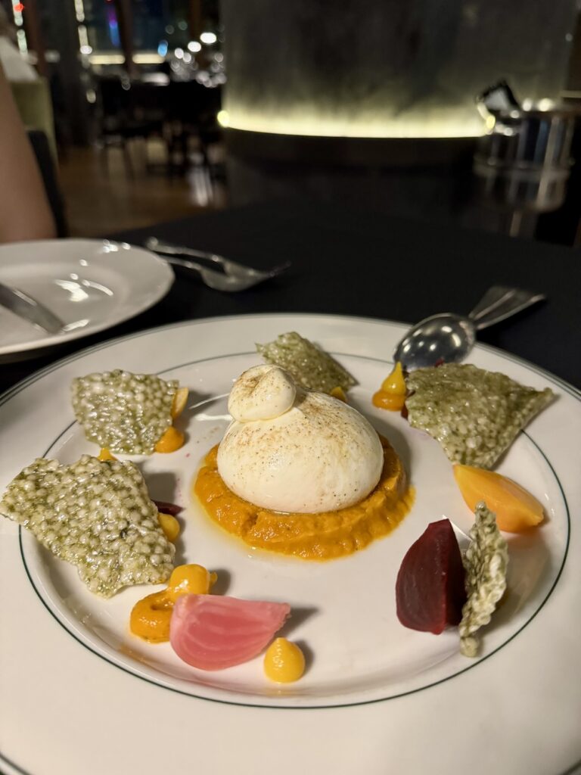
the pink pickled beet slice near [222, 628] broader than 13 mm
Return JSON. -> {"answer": true}
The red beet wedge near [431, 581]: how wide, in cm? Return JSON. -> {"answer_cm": 2.6}
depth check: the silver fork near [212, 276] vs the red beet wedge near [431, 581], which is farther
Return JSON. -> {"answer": "silver fork"}
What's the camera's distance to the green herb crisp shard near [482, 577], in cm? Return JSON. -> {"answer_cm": 29.4}
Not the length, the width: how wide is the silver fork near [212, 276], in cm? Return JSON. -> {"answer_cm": 2.3}
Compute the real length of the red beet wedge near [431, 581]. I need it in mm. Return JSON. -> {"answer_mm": 44}
